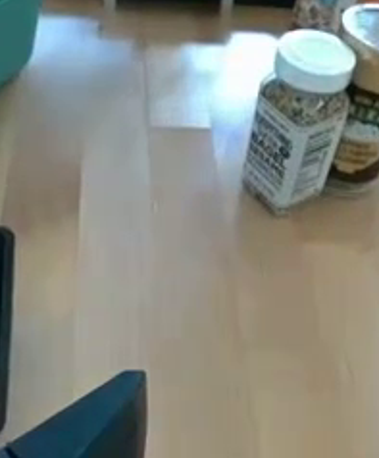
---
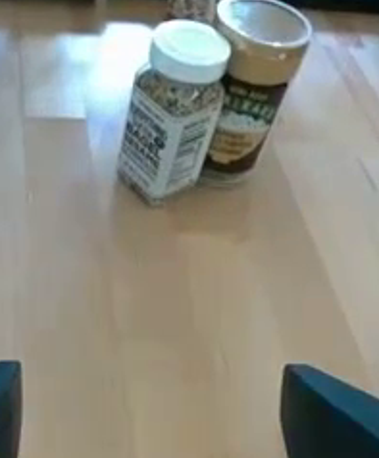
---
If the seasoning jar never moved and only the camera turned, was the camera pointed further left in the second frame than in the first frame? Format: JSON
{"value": "no"}
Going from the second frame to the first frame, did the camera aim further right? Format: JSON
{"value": "no"}
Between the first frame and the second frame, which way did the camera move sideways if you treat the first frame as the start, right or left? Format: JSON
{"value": "right"}
